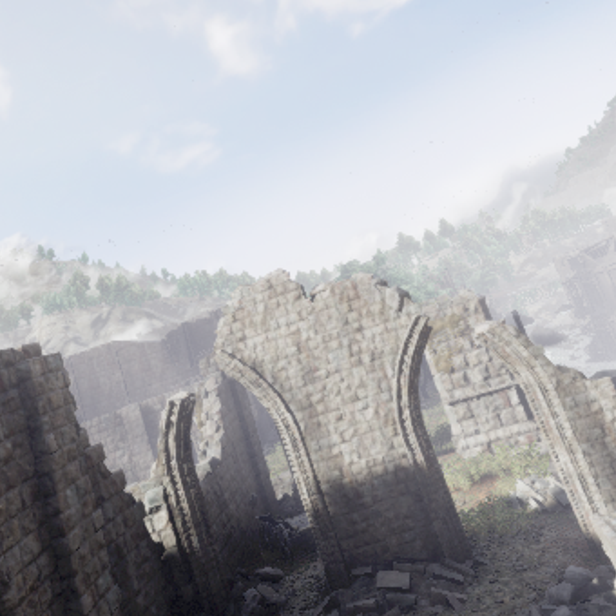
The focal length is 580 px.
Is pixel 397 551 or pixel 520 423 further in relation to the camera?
pixel 520 423

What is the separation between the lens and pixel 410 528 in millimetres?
14962

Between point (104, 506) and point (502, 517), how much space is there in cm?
993

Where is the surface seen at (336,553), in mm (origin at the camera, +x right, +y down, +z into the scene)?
(532, 5611, 15010)

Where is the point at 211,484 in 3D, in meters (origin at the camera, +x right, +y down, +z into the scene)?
(-3.28, 5.56, 19.87)

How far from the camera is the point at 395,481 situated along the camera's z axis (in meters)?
15.0

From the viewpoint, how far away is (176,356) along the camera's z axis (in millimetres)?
68505

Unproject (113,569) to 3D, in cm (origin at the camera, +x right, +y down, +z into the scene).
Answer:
(-420, 540, 1302)

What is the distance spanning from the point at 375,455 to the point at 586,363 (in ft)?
147

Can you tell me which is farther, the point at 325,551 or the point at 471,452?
the point at 471,452

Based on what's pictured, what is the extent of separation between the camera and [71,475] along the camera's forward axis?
11.8 m

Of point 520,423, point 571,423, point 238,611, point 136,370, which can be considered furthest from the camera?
point 136,370

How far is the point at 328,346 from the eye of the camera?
1505cm

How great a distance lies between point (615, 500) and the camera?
14.4 m

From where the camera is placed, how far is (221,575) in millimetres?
15747

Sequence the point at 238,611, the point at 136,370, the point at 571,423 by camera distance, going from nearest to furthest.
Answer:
the point at 571,423 < the point at 238,611 < the point at 136,370

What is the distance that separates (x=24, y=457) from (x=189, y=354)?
57.0 meters

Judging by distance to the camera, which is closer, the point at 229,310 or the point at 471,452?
the point at 229,310

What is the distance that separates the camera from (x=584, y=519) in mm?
14685

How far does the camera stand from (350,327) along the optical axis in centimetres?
1497

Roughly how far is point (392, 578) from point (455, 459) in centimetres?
1107

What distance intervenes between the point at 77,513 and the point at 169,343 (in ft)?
191

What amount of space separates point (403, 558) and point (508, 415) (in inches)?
448
